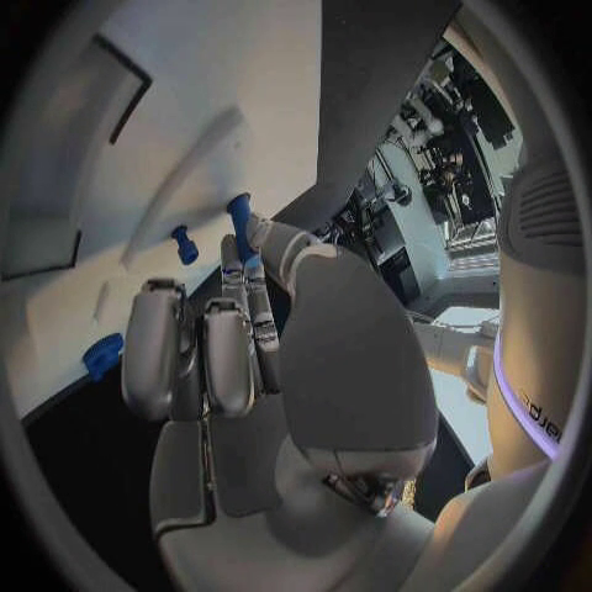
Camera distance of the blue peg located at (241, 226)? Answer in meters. Seen from the camera, the blue peg located at (241, 226) lies at a depth of 0.121 m.
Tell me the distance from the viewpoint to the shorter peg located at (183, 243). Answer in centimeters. From the lens, the shorter peg located at (183, 243) is about 9.6 cm away.
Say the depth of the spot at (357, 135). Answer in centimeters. Looking through the camera, the spot at (357, 135) is about 15.1 cm away.
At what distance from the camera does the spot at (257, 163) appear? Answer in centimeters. Relative to the camera, the spot at (257, 163) sits at a depth of 10.4 cm.
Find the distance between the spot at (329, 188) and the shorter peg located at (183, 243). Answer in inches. Measured in 3D, the distance from the spot at (329, 188) to the shorter peg located at (183, 243) is 10.2 in.
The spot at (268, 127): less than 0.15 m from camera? Yes
